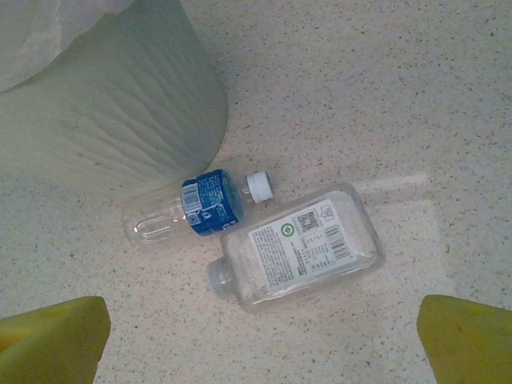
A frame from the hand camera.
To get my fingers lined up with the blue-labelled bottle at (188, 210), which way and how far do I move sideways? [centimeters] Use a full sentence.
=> The lateral move that lines the hand up with the blue-labelled bottle at (188, 210) is 7.1cm left.
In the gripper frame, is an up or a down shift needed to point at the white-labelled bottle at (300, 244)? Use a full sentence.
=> In the tool frame, pointing straight at the white-labelled bottle at (300, 244) requires the gripper to move down.
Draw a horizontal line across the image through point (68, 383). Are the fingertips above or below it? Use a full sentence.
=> The fingertips appear above point (68, 383) in the image.
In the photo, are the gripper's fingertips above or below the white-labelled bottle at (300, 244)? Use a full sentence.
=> In the photo, the gripper's fingertips are below the white-labelled bottle at (300, 244).
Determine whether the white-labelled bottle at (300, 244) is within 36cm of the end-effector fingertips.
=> Yes.
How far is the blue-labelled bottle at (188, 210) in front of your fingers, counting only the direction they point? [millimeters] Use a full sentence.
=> The gripper's remaining advance to be level with the blue-labelled bottle at (188, 210) is 204mm.
